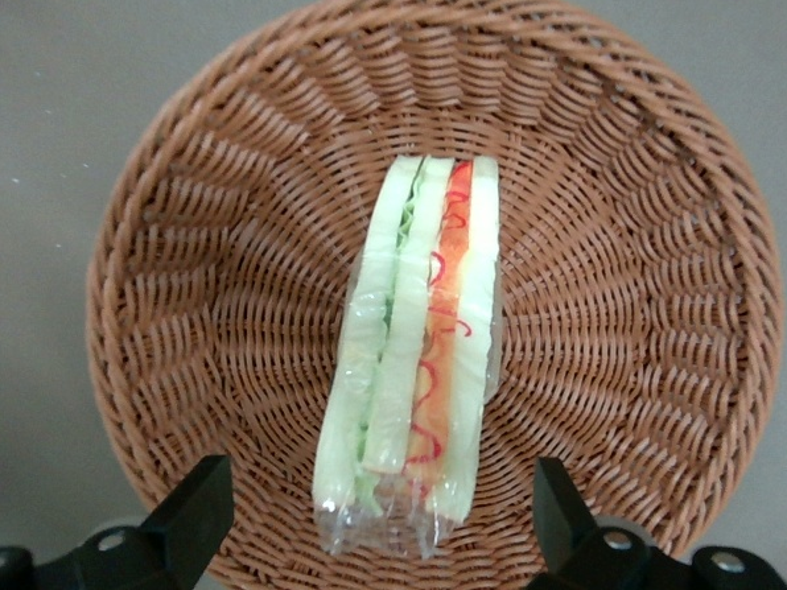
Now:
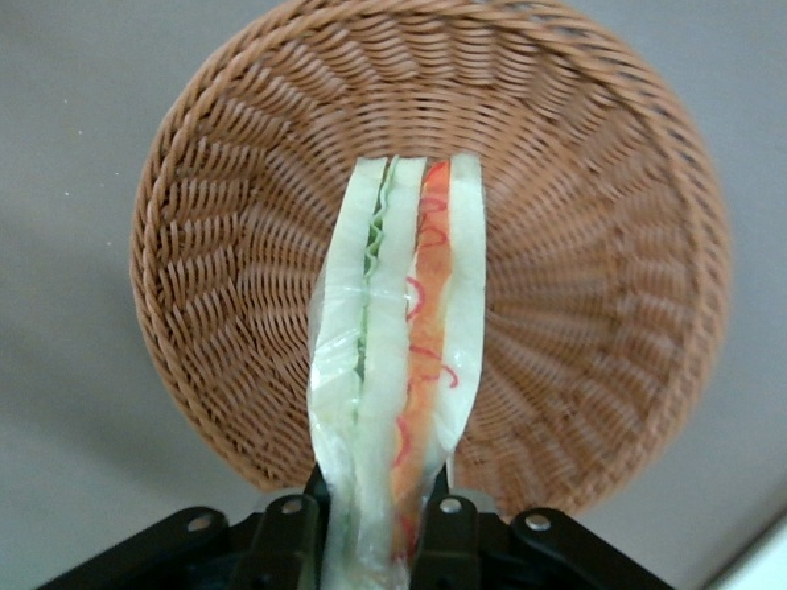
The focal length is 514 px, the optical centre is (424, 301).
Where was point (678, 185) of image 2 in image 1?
[736, 251]
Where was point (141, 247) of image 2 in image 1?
[109, 250]
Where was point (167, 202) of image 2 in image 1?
[152, 200]
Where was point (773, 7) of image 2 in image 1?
out of view
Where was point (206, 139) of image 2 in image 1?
[214, 134]
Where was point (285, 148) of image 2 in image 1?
[298, 162]
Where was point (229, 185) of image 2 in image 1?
[226, 193]
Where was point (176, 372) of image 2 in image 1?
[123, 409]
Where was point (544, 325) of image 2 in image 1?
[562, 392]
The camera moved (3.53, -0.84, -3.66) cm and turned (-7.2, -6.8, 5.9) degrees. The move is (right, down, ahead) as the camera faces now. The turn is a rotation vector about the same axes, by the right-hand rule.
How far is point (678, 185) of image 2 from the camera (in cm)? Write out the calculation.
Match in image 1: (736, 251)
Lens distortion: small
Corrected for the turn = (736, 251) rotated by (7.2, 6.8, -5.9) degrees = (825, 138)
Shift in x = 825 - 678 = 147 px
Pixels from centre = 825 - 424 = 401 px
Depth = (focal length · move right - pixels from centre · move ahead) / shift = (514 · 3.53 - 401 · (-3.66)) / 147 = (1814.42 - (-1467.66)) / 147 = 3282.08 / 147 = 22.3 cm
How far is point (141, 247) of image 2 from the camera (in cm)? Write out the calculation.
Match in image 1: (109, 250)
Lens distortion: small
Corrected for the turn = (109, 250) rotated by (7.2, 6.8, -5.9) degrees = (177, 217)
Shift in x = 177 - 141 = 36 px
Pixels from centre = 177 - 424 = -247 px
Depth = (focal length · move right - pixels from centre · move ahead) / shift = (514 · 3.53 - (-247) · (-3.66)) / 36 = (1814.42 - 904.02) / 36 = 910.4 / 36 = 25.3 cm
